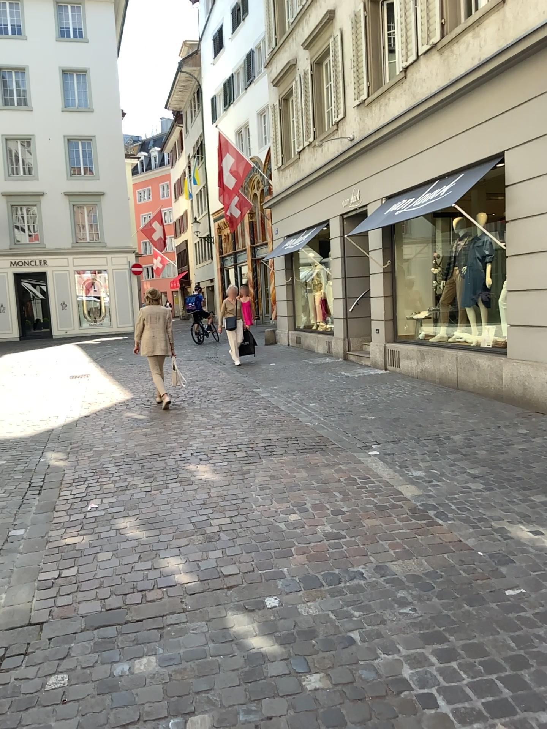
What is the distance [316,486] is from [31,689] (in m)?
2.55

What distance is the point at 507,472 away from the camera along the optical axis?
4.81m

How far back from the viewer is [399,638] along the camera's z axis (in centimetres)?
261

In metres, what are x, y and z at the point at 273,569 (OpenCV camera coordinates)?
(-0.01, 1.12, 3.29)

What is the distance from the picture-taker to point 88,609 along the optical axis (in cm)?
301

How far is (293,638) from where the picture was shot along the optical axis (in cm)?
265

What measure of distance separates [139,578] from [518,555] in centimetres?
209

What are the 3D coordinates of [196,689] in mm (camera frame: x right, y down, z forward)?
(-301, 1261, 2346)

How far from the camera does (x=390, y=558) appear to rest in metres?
3.37

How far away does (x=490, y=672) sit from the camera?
2.36 metres

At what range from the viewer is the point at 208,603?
9.77 ft

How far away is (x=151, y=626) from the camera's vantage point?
2.82 m

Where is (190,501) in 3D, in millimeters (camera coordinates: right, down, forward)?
(-604, 1002, 4387)

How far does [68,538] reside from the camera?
388cm
